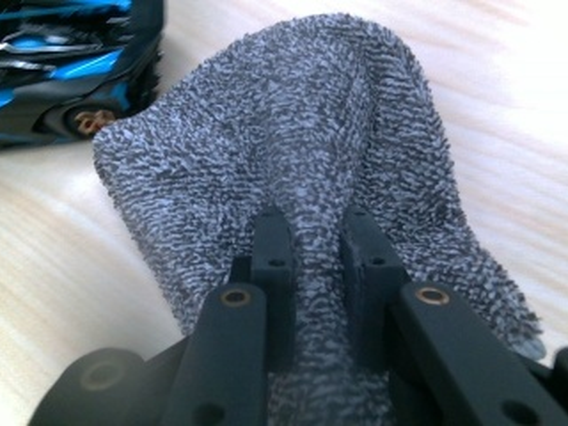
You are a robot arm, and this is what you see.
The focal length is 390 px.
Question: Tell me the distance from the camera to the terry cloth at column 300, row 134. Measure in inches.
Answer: The range from the camera to the terry cloth at column 300, row 134 is 4.2 inches.

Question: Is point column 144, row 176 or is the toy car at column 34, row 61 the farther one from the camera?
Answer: In this photo, of point column 144, row 176 and the toy car at column 34, row 61, the more distant one is the toy car at column 34, row 61.

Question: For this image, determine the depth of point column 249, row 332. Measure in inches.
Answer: From the viewpoint of this photo, point column 249, row 332 is 2.4 inches away.

